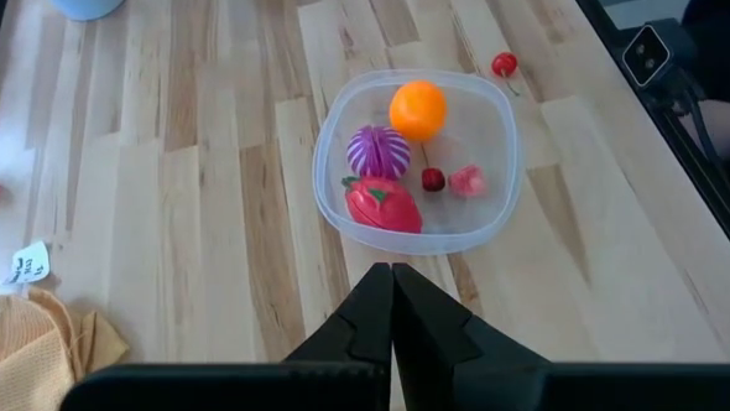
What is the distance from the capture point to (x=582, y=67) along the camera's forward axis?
417 millimetres

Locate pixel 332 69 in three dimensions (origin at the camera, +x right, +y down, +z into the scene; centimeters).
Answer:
(-3.7, -15.1, 44.9)

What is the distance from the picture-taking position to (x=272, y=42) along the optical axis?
0.477 metres

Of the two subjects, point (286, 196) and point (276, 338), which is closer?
point (276, 338)

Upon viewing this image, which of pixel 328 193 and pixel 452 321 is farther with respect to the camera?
pixel 328 193

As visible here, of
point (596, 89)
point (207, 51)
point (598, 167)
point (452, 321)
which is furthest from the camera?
point (207, 51)

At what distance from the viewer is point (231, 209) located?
0.387 metres

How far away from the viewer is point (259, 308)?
344mm

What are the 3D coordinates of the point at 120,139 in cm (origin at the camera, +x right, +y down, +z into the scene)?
(-27.0, -7.3, 43.8)

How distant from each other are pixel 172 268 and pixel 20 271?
0.157 meters

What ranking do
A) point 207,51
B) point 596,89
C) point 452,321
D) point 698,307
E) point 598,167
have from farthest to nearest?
1. point 207,51
2. point 596,89
3. point 598,167
4. point 698,307
5. point 452,321

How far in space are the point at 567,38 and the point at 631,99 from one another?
96mm

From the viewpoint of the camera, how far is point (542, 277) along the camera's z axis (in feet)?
1.089

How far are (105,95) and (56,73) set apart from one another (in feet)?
0.292

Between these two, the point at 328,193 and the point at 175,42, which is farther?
the point at 175,42

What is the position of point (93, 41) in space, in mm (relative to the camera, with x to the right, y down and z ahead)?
(-349, -211, 510)

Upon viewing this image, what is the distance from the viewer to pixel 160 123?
0.442 metres

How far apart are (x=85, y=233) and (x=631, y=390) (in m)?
0.468

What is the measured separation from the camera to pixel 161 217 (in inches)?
15.41

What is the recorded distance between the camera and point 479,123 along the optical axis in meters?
0.401

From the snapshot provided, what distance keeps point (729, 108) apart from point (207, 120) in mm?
499

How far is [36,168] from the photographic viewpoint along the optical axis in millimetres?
432

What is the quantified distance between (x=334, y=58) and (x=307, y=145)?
0.383 ft
